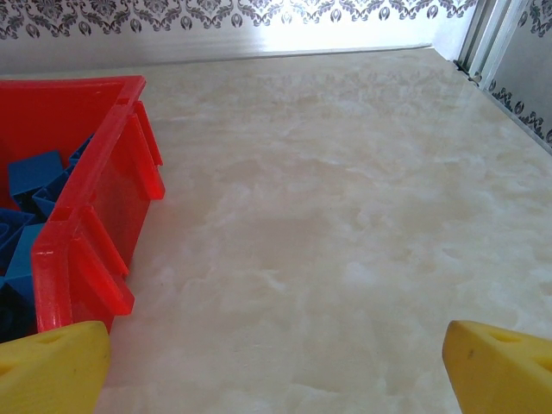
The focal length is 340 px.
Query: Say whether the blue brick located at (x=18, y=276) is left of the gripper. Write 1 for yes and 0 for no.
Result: 1
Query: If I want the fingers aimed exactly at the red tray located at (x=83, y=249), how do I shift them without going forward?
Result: 7.7 cm left; 0.1 cm up.
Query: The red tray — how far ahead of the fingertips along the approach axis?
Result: 4.5 cm.
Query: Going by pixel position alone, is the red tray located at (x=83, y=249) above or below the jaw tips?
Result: Above.
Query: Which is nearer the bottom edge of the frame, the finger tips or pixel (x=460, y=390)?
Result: Pixel (x=460, y=390).
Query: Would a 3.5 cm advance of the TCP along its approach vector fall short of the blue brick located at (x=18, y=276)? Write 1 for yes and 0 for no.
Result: 1
